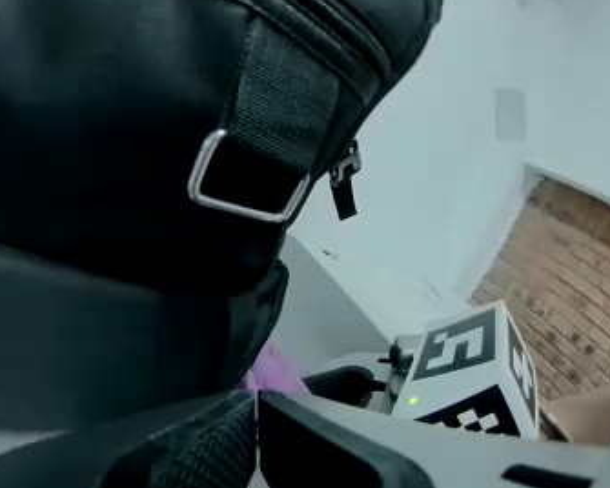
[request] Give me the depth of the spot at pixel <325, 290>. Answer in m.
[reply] Roughly 0.614 metres.
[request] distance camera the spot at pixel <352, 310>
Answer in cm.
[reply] 58.5 centimetres.
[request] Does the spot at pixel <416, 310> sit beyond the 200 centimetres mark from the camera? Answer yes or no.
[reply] no
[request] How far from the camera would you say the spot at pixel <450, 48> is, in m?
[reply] About 0.831 metres.
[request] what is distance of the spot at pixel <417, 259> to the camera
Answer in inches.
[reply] Estimated at 44.8 inches.
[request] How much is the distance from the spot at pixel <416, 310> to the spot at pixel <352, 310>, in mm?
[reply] Close to 290 millimetres.
